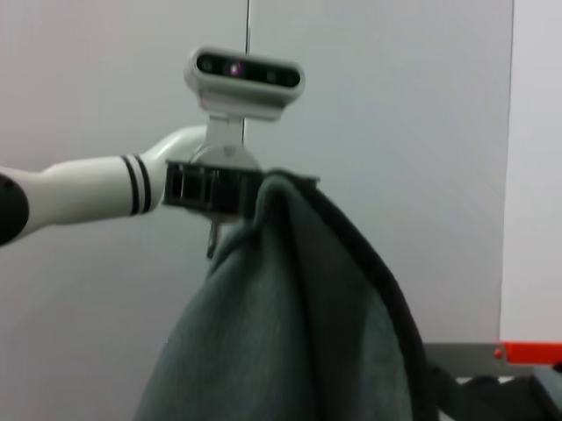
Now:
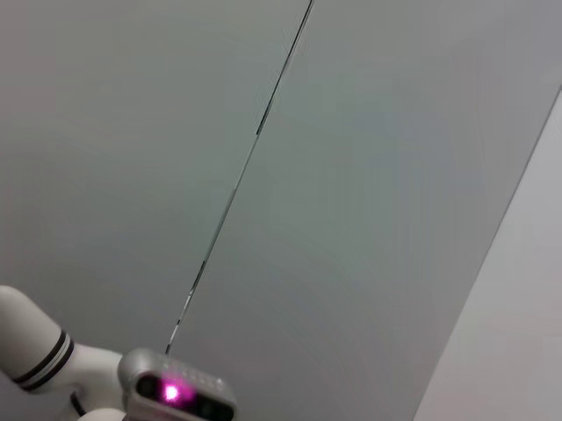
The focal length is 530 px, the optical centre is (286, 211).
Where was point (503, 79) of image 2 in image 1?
out of view
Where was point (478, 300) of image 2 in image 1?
[515, 161]
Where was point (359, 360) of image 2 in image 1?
[424, 261]
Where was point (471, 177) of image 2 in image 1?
[462, 47]
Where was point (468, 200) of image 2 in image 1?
[468, 69]
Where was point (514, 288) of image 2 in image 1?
[546, 129]
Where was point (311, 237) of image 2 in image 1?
[332, 153]
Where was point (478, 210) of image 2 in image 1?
[481, 77]
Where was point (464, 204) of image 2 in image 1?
[467, 75]
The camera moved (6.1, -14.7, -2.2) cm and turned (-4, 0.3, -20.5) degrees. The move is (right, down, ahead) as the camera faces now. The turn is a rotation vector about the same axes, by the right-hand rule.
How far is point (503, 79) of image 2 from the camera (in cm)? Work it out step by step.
In image 1: out of view, so can't triangulate
Depth by eye: about 82.6 cm
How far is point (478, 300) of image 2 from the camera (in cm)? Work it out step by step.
In image 1: (515, 161)
Lens distortion: small
Corrected for the turn = (515, 161) rotated by (4, -0.3, 20.5) degrees = (522, 208)
Shift in y = 208 - 300 = -92 px
Pixels from centre = 208 - 211 = -3 px
Depth = (focal length * move down - pixels from centre * move ahead) / shift = (530 * (-14.7) - (-3) * (-2.2)) / (-92) = (-7791 - 6.6) / (-92) = -7797.6 / (-92) = 84.8 cm
